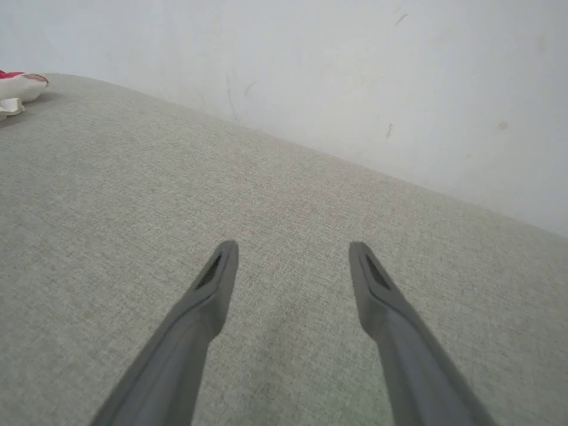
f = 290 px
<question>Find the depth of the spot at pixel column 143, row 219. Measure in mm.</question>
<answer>about 173 millimetres</answer>
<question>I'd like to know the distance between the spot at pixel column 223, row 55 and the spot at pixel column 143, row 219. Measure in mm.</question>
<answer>about 368 millimetres</answer>
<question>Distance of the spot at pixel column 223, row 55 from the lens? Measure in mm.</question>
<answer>about 447 millimetres</answer>
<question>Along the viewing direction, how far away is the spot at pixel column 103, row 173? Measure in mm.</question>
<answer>about 207 millimetres</answer>
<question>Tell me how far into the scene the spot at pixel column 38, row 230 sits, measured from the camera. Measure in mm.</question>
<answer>about 157 millimetres</answer>
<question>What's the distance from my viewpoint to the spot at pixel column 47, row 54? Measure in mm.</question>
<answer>about 646 millimetres</answer>
